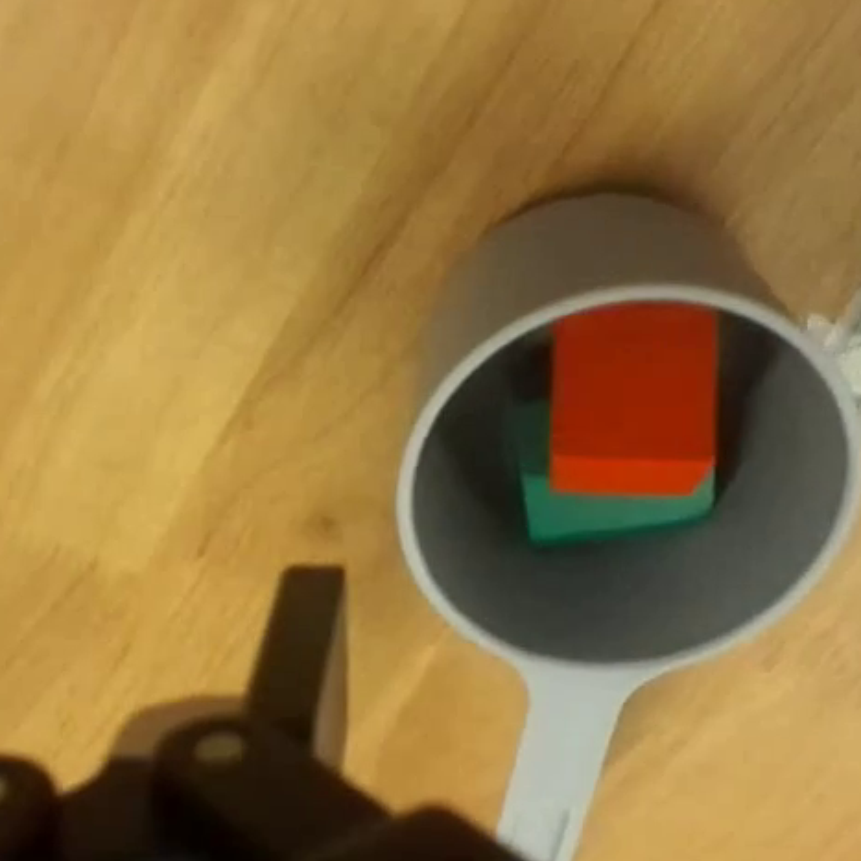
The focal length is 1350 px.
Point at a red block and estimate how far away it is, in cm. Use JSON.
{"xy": [631, 347], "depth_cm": 24.3}
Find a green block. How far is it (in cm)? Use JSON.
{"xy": [565, 522], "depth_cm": 28.0}
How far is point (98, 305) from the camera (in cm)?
28.6
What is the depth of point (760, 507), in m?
0.28
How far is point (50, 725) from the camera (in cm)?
35.5
